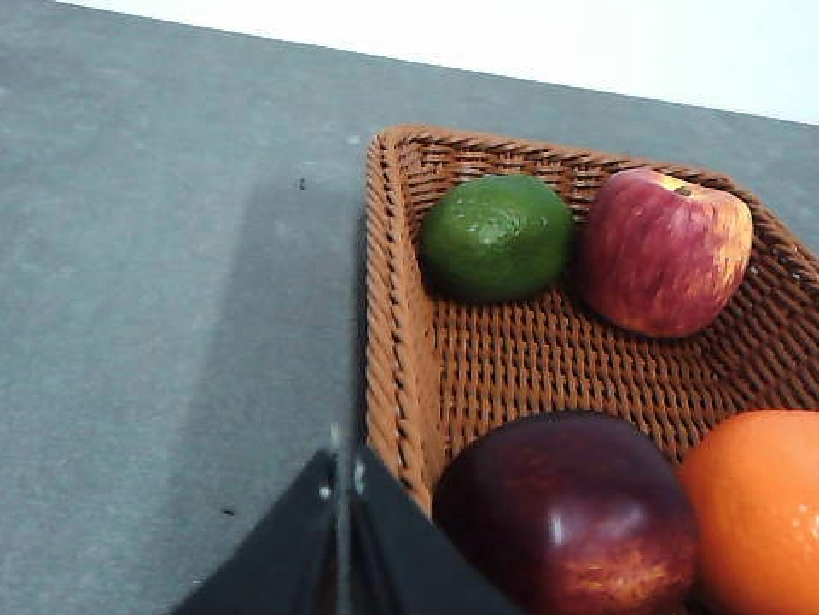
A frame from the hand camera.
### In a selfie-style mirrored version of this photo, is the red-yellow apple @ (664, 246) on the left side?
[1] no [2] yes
[2]

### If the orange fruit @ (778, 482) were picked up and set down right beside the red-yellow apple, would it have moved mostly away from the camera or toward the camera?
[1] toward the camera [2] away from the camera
[2]

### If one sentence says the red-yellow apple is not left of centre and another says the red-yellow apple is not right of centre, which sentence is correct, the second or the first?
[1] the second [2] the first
[2]

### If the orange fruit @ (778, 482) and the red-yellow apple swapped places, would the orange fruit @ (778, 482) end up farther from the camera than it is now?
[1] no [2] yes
[2]

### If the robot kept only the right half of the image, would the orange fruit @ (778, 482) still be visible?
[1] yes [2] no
[1]

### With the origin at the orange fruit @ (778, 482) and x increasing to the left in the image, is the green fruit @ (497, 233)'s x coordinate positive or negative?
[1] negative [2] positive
[2]

